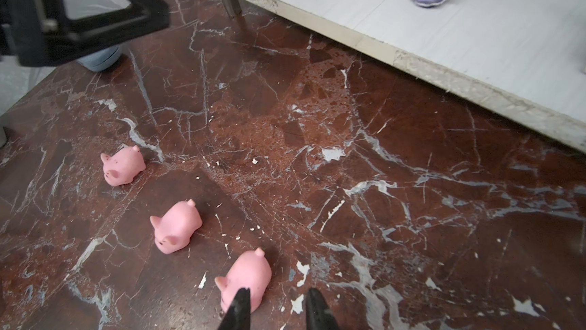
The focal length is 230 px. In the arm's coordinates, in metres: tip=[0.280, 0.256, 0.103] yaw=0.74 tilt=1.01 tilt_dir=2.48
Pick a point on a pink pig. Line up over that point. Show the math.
Pink pig: pixel (122, 166)
Going straight down, the gripper lands at: (305, 303)
Offset right in the picture ~ -0.189 m
Offset up in the picture ~ 0.125 m
Picture right, in the arm's axes = (cos(yaw), sin(yaw)) = (cos(0.74), sin(0.74)) = (0.738, 0.674)
Picture up, in the arm's axes = (-sin(yaw), cos(yaw)) = (-0.674, 0.738)
Move = offset right * picture right + offset up * picture up = -0.189 * (0.738, 0.674) + 0.125 * (-0.674, 0.738) = (-0.224, -0.035) m
Goal = tip + move = (0.280, 0.256) + (-0.224, -0.035) = (0.056, 0.221) m
Distance to move = sqrt((-0.224)**2 + (-0.035)**2) = 0.227 m
Lined up before the move (within 0.02 m)? 0.227 >= 0.02, so no
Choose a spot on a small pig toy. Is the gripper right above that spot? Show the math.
Small pig toy: pixel (250, 272)
Going straight down, the gripper lands at: (305, 303)
Offset right in the picture ~ -0.036 m
Offset up in the picture ~ 0.018 m
Picture right, in the arm's axes = (cos(yaw), sin(yaw)) = (cos(0.74), sin(0.74)) = (0.738, 0.674)
Picture up, in the arm's axes = (-sin(yaw), cos(yaw)) = (-0.674, 0.738)
Move = offset right * picture right + offset up * picture up = -0.036 * (0.738, 0.674) + 0.018 * (-0.674, 0.738) = (-0.039, -0.011) m
Goal = tip + move = (0.280, 0.256) + (-0.039, -0.011) = (0.241, 0.245) m
Distance to move = sqrt((-0.039)**2 + (-0.011)**2) = 0.041 m
Lined up (within 0.02 m)? 0.041 >= 0.02, so no
